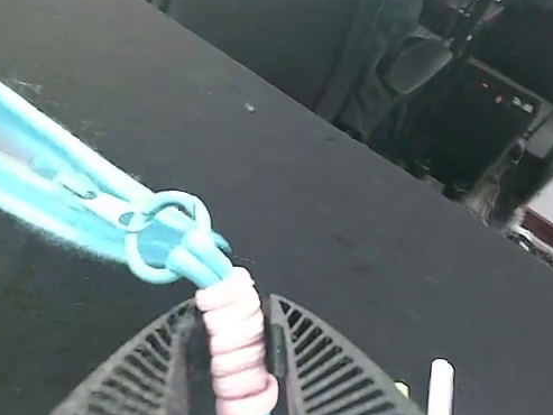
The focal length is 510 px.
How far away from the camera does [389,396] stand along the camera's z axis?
91 mm

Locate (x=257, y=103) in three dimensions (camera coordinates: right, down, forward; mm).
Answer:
(-17, -94, 466)

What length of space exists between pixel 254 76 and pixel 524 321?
31.6cm

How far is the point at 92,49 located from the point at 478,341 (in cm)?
39.2

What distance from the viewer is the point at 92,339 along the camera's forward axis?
0.280 meters

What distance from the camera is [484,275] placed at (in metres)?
0.403

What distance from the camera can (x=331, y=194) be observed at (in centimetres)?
41.4

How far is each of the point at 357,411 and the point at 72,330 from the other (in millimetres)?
232

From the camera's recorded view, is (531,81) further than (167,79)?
Yes

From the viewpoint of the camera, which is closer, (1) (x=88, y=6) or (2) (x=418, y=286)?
(2) (x=418, y=286)

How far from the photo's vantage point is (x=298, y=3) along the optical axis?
69.5cm

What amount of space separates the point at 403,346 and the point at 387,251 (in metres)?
0.079

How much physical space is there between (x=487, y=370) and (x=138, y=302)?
235mm

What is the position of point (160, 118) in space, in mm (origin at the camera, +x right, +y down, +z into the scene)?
(-94, -73, 416)

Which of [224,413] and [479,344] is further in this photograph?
[479,344]

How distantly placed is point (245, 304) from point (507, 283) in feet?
1.116

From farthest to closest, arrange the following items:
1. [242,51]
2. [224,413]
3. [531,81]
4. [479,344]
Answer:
[531,81], [242,51], [479,344], [224,413]

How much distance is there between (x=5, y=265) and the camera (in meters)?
0.294

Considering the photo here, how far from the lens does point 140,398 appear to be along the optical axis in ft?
0.295

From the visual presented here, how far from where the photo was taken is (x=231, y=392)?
0.122 meters

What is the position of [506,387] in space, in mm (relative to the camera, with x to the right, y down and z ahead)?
(153, 120, 339)

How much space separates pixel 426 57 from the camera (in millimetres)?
892

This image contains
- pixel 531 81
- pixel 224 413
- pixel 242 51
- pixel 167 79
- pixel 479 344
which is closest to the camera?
pixel 224 413
